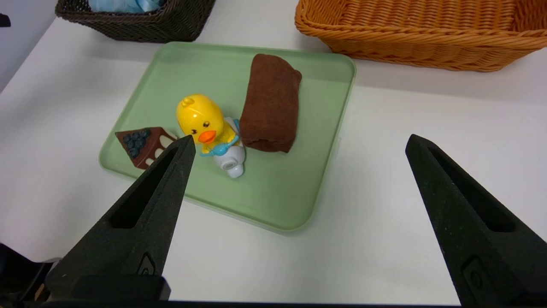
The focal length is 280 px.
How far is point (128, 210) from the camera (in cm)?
8.1
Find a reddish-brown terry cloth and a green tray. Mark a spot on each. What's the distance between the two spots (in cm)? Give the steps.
Reddish-brown terry cloth: pixel (268, 121), depth ≈ 33.8 cm
Green tray: pixel (268, 197), depth ≈ 36.4 cm
Offset in the image plane ≈ 9.6 cm
Depth offset = 36.4 - 33.8 = 2.6 cm
Straight-line distance = sqrt(offset in the image plane^2 + depth offset^2) = sqrt(9.6^2 + 2.6^2) = 9.9 cm
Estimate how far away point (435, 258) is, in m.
0.287
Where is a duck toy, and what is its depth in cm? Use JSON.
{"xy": [213, 129], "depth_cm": 31.8}
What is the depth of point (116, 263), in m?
0.063
